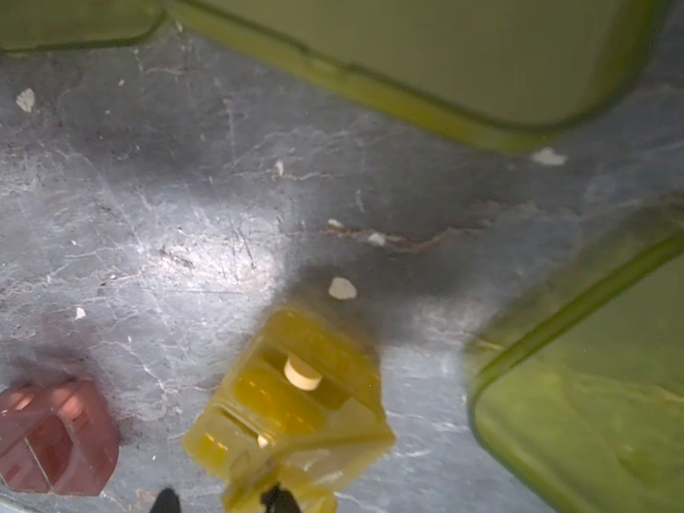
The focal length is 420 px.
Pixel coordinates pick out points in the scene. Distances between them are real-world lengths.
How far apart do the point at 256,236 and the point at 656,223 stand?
0.309 ft

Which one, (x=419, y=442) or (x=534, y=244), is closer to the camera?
(x=534, y=244)

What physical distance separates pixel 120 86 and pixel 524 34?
3.98 inches

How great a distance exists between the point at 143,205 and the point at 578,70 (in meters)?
0.114

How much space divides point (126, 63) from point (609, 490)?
177 mm

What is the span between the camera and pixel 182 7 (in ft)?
0.338

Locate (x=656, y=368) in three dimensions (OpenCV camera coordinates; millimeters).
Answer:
(74, 26, 127)

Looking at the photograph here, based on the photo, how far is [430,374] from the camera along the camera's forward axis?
5.38 inches

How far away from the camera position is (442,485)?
0.151m

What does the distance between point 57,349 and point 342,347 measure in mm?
117

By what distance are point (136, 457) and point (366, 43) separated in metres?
0.172

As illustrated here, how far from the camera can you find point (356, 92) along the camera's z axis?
110mm

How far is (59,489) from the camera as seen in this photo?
0.461 ft

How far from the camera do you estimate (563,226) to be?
4.67 inches

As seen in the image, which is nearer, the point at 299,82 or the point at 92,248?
the point at 299,82

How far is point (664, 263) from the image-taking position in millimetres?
120

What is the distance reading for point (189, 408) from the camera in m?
0.153

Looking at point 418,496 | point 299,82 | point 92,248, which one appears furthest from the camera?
point 418,496

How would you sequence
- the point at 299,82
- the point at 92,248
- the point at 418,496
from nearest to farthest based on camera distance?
the point at 299,82 < the point at 92,248 < the point at 418,496

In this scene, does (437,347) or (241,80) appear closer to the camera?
(241,80)

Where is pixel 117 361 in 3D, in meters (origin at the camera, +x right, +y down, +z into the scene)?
(-0.088, 0.039, 0.149)

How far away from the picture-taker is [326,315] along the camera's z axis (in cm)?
13.3

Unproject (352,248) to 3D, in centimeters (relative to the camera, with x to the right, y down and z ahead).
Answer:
(0.2, -0.2, 12.5)
